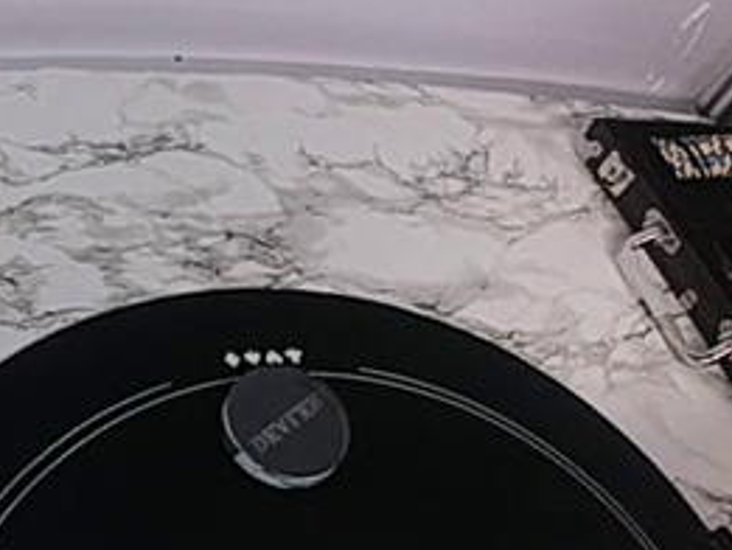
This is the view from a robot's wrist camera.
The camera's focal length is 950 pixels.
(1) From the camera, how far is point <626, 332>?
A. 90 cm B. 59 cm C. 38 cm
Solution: B
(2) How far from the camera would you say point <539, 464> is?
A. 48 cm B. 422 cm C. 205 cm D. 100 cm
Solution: A
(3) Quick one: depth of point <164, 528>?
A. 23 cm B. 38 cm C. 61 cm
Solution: B
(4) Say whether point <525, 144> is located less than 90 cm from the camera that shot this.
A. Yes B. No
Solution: A
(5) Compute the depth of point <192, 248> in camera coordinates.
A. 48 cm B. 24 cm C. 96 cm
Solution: A
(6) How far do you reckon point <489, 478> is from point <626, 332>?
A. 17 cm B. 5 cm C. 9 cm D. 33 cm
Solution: A
